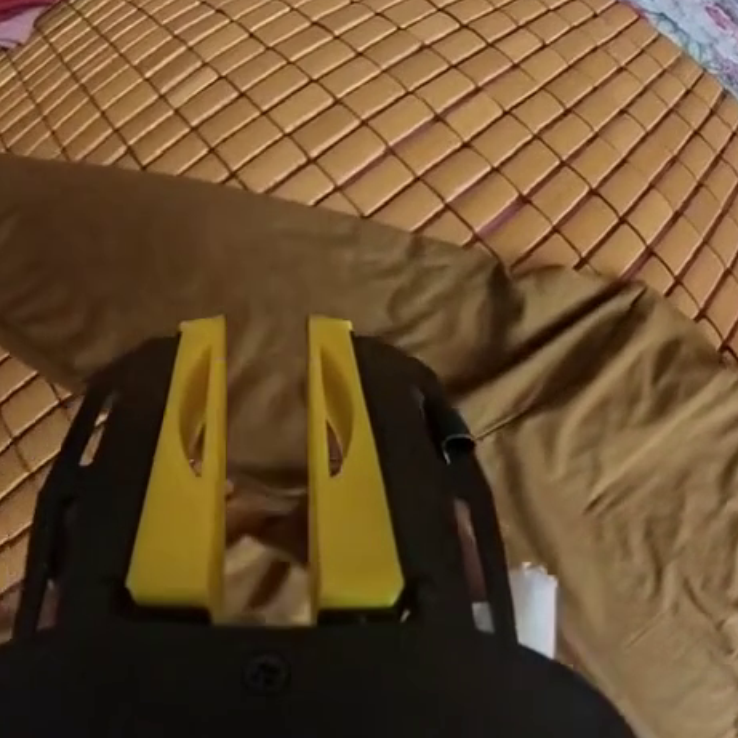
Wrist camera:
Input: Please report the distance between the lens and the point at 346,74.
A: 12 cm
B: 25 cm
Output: B
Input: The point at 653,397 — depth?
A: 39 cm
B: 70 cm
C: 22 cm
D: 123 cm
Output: C
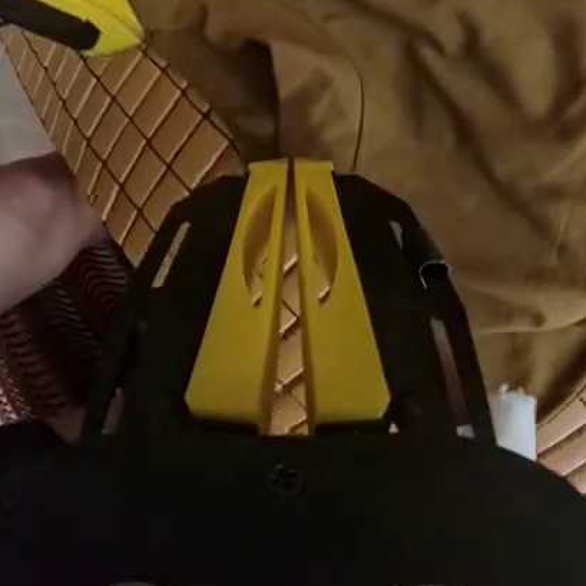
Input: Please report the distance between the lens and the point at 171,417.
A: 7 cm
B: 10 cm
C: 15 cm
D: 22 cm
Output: A
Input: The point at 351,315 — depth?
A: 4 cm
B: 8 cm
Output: B
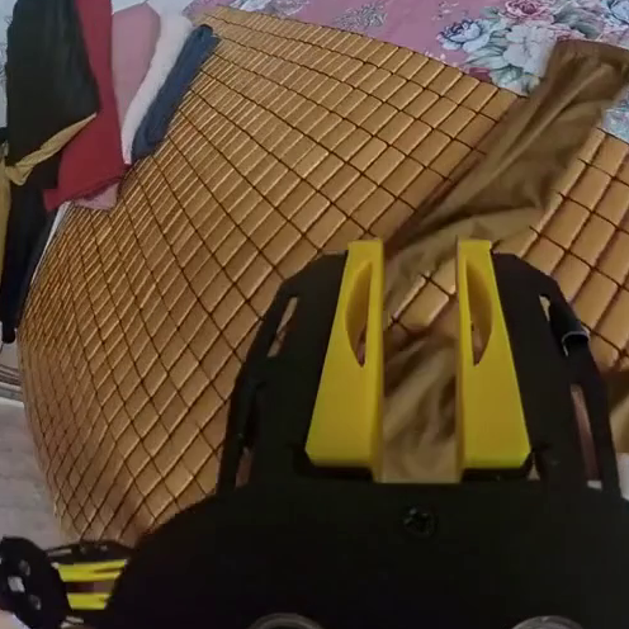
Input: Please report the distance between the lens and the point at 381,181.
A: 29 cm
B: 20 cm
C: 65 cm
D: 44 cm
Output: A
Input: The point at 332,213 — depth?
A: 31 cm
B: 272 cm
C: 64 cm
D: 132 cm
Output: A
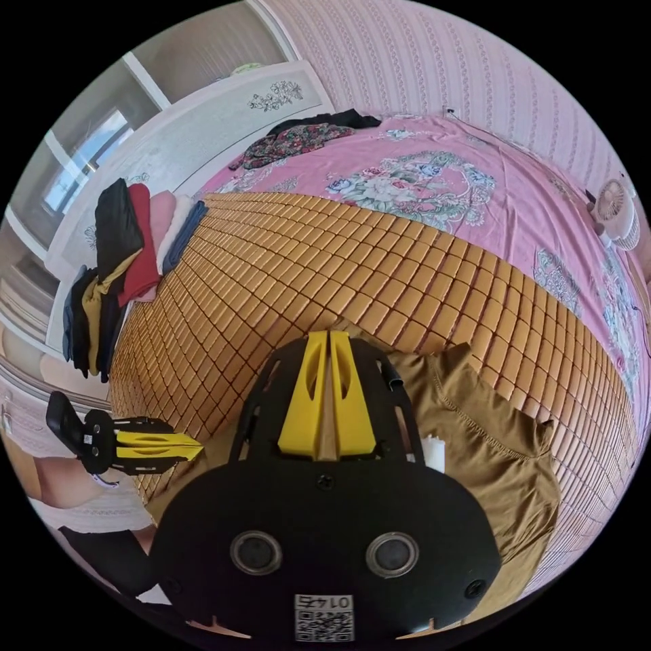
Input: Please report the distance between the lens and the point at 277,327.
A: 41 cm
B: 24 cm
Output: B
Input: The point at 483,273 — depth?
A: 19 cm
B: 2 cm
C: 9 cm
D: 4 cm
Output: A
